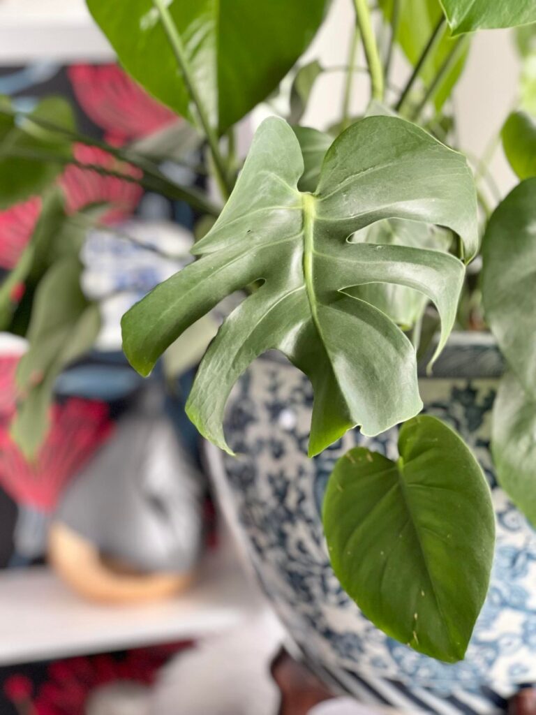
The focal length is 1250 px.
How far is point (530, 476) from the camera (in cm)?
67.7
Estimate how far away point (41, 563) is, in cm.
164.9
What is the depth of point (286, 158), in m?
0.598
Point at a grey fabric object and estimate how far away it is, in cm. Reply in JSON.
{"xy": [140, 495], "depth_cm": 143.0}
